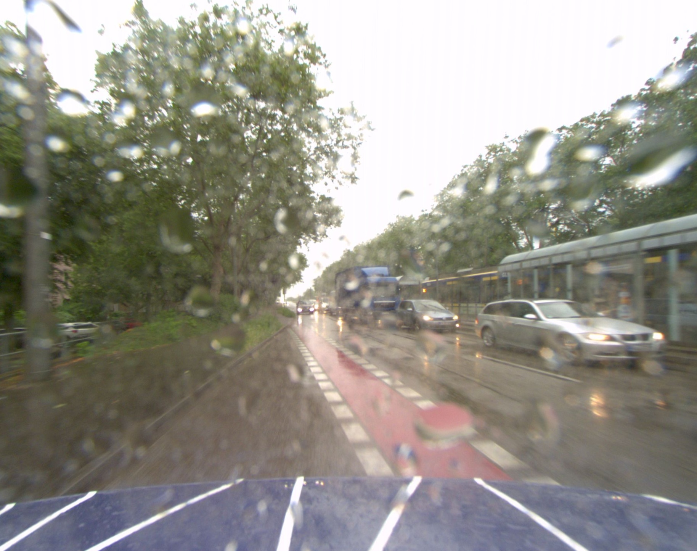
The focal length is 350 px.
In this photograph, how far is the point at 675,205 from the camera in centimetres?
2994

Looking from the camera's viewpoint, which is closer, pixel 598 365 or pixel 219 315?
pixel 598 365

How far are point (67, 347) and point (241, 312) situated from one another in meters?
21.7

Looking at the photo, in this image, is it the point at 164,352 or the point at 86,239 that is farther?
the point at 86,239

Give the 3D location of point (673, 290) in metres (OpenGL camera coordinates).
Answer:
(7.62, -0.42, -9.48)

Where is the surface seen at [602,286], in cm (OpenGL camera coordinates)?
(683, -35, -1067)

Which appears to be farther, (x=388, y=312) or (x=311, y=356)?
(x=388, y=312)

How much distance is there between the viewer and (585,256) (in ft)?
36.9

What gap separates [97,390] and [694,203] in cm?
3837

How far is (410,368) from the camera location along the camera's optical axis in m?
8.30

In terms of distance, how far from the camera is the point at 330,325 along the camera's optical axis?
22.1m

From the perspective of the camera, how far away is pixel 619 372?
303 inches

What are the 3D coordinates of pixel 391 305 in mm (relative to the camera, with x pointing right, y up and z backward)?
(2476, -1904, -22000)

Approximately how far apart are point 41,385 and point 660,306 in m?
13.7

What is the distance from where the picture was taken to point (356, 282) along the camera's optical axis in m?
24.2

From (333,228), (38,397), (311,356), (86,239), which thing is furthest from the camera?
(333,228)

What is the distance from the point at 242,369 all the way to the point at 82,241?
16.1m

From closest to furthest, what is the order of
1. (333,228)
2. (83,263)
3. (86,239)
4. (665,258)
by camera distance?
(665,258) → (86,239) → (83,263) → (333,228)

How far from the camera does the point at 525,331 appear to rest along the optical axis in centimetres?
918

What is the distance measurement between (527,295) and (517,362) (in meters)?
5.37

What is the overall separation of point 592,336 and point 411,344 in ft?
18.6

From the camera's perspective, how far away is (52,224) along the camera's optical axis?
15.0 meters

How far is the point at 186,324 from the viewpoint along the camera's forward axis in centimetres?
1502
